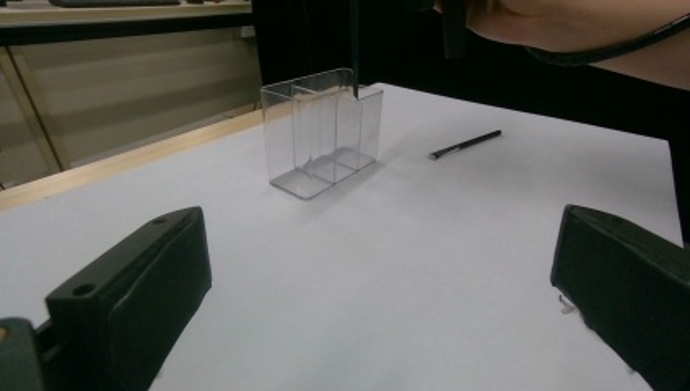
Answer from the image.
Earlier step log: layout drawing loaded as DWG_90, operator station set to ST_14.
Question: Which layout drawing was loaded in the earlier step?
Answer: The layout drawing loaded was DWG_90.

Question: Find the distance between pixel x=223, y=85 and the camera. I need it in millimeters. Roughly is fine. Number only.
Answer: 1728

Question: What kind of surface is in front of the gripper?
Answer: A white tabletop

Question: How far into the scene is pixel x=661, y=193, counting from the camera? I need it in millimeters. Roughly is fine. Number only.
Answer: 387

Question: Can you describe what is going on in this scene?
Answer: A clear plastic holder with several compartments stands on a white surface, and a slim dark brush lies to its right. Another thin dark stick-like object is upright at the holder, and part of a person's hand or arm shows at the top right. Two dark gripper fingers frame the view from the left and right.

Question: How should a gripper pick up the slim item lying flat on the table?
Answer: Pinch it gently around its handle

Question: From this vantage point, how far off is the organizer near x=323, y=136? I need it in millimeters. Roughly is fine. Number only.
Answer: 329

